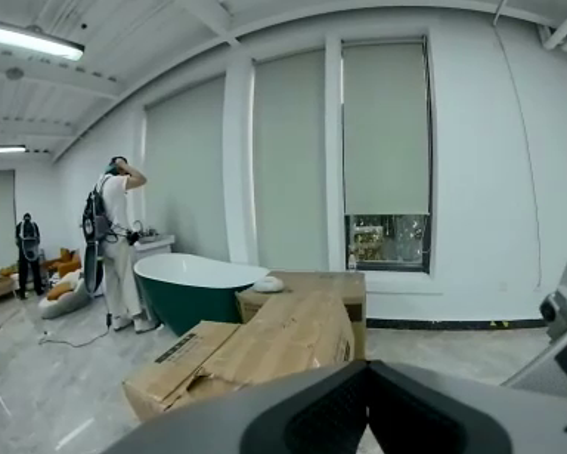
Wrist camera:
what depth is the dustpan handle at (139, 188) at I can't see the dustpan handle here.
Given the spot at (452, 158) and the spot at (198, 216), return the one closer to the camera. the spot at (452, 158)
